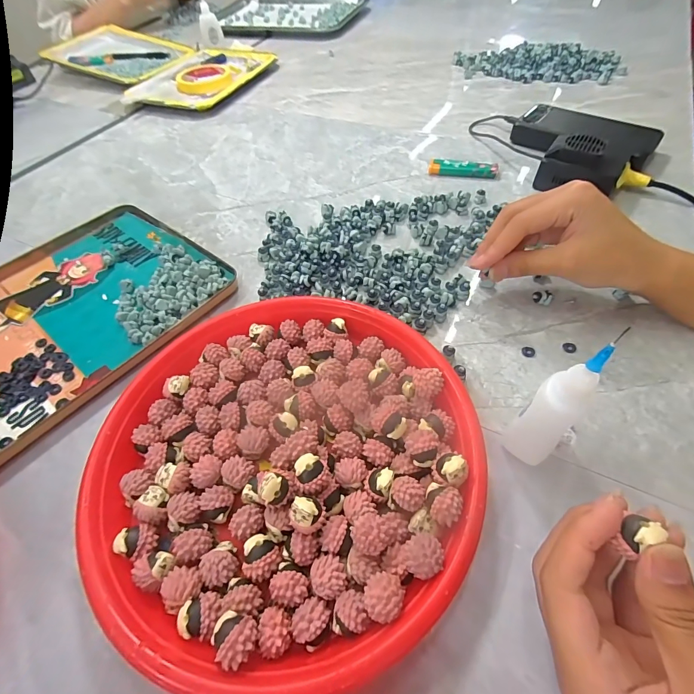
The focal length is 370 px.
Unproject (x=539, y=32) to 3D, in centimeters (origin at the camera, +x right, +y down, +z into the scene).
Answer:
(39.6, -64.9, 75.5)

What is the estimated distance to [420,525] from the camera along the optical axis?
0.197 metres

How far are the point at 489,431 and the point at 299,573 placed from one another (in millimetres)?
148

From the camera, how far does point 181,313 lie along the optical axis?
0.321 m

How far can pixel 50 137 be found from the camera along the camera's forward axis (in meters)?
0.624

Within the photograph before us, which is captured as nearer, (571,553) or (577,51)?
(571,553)

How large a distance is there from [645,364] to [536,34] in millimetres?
827

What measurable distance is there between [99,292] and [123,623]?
0.289m

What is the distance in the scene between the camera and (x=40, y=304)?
0.350 metres

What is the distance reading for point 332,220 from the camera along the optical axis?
38.6 cm

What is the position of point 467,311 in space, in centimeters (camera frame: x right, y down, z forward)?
(10.2, -3.0, 31.2)

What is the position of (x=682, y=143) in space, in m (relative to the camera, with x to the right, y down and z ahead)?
(0.424, -0.257, 0.462)

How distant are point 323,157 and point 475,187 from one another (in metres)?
0.202

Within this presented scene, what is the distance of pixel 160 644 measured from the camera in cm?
17.2

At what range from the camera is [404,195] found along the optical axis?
1.401ft

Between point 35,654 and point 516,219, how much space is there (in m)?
0.389

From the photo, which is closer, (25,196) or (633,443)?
(633,443)

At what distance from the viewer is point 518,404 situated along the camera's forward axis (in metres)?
0.259

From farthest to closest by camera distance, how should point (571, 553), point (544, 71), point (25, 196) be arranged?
1. point (544, 71)
2. point (25, 196)
3. point (571, 553)

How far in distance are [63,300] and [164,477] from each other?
0.793 ft

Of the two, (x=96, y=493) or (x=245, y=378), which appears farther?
(x=245, y=378)

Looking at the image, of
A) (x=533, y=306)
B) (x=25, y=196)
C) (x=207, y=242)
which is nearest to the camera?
(x=533, y=306)

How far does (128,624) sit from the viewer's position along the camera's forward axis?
17.6cm
